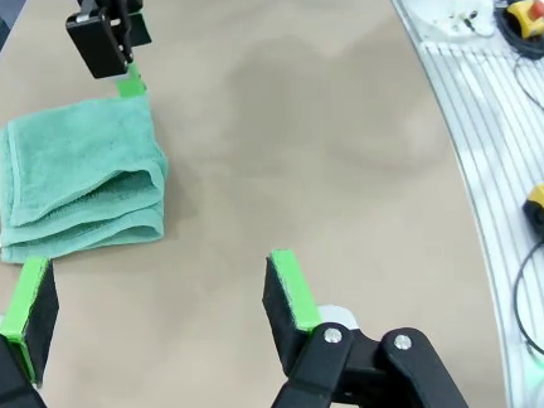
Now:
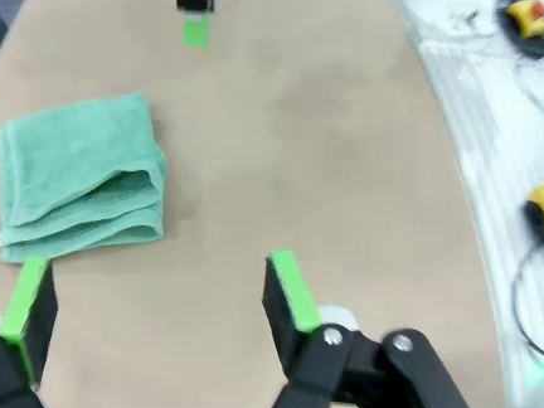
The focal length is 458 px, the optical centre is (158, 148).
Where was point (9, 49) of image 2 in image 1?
[10, 50]
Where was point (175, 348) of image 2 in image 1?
[176, 347]
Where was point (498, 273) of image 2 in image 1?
[499, 273]
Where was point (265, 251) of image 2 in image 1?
[265, 250]
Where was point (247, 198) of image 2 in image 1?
[247, 198]
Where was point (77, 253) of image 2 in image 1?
[78, 253]
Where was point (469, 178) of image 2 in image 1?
[469, 178]
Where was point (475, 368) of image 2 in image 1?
[475, 367]
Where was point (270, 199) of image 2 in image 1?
[270, 199]
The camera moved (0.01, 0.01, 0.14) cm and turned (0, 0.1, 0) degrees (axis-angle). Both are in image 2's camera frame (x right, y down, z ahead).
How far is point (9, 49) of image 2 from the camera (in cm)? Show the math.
In image 1: (10, 50)
Lens distortion: too large to triangulate
Depth ≈ 63.1 cm
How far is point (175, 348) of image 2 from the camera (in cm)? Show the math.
In image 1: (176, 347)
Lens distortion: too large to triangulate
Depth ≈ 36.7 cm
